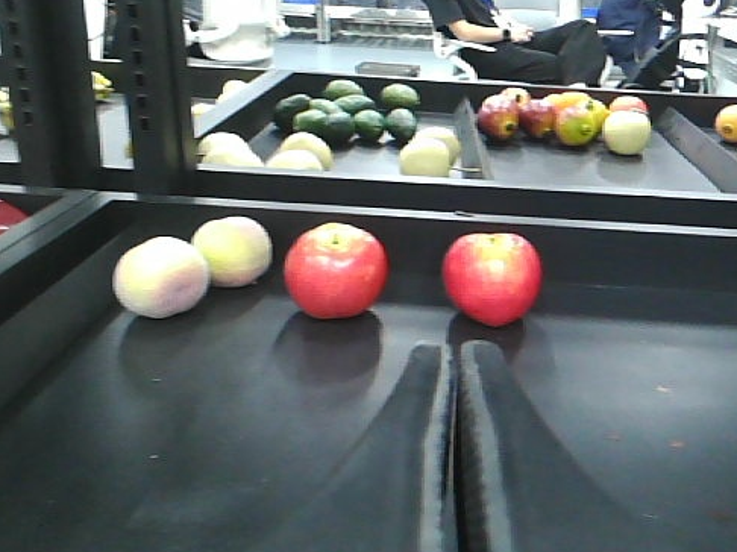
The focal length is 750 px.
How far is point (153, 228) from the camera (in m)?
0.849
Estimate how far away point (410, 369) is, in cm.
10.4
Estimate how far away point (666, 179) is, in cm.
124.5
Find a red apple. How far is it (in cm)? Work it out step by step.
Location: (490, 269)
Opposite edges: (443, 279), (540, 279)
Size in pixels = 540 - 443 = 97 px
Real size ≈ 9.6 cm
Distance from the camera = focal length · real size / size in pixels = 750 · 9.6 / 97 = 74.2 cm
